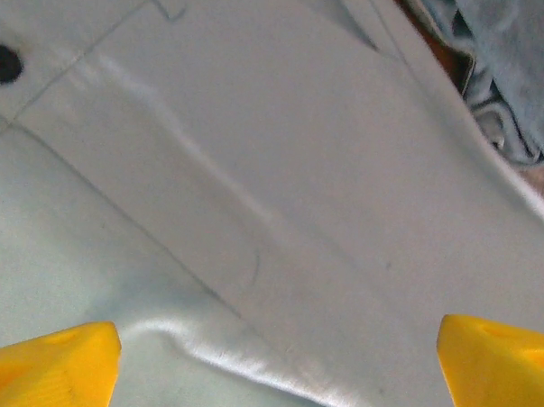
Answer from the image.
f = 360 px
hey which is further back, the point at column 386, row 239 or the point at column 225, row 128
point at column 386, row 239
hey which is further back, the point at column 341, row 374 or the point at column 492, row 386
point at column 341, row 374
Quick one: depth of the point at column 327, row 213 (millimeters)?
230
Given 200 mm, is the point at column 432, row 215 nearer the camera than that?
no
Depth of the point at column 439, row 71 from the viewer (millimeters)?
241
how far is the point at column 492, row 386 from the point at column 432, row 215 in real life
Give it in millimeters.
207
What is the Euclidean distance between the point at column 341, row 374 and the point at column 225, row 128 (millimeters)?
172
